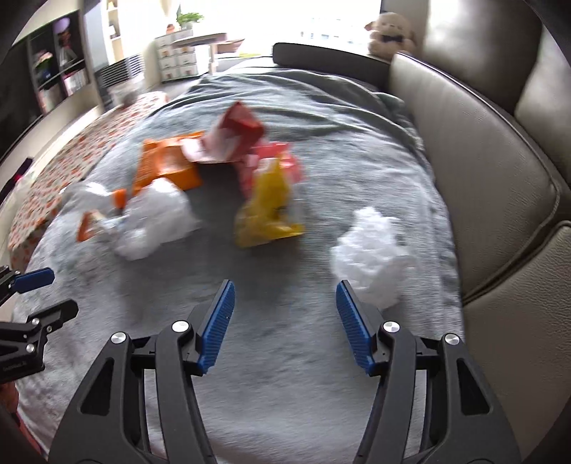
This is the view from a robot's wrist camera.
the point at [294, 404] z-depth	6.1 inches
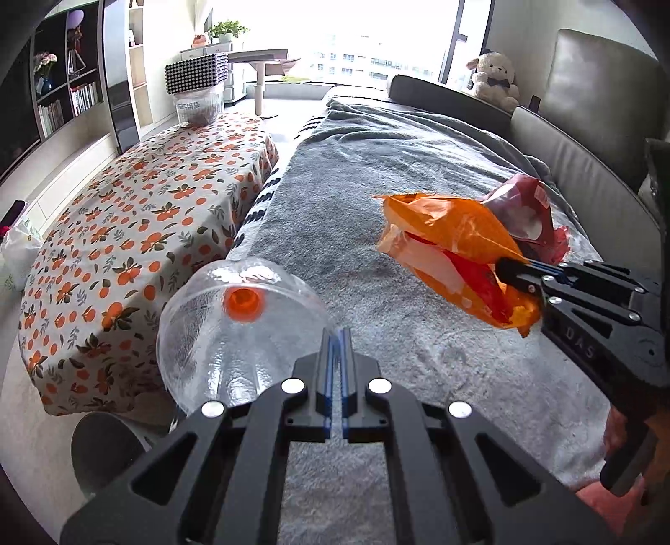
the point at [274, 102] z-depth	89.6 inches
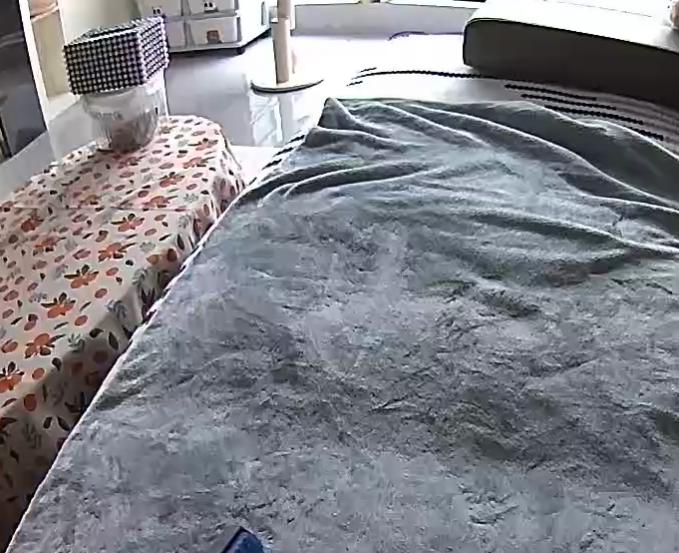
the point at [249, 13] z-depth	122.4 inches
